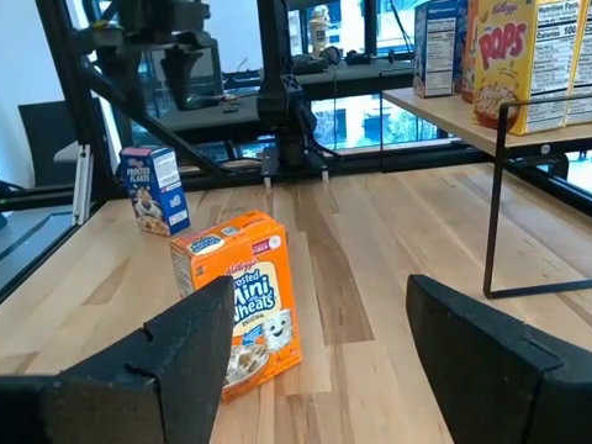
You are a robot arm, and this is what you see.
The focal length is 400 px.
Q1. How far forward must the end effector still travel before its fingertips draw level with the yellow cereal box seen at (528,28)? A rough figure will do. Reply in plain English.
A1. Still 25 cm.

Q2. To aim at the yellow cereal box seen at (528,28), where should the TCP go, across and up or down? A rough figure will do. Reply in plain English.
A2. About 18 cm to the right and 9 cm up.

Q3. Where along the depth axis is the orange box seen at (237,250), counting from the camera? A rough figure will do. Reply in plain English.
A3. The orange box seen at (237,250) sits about 27 cm away.

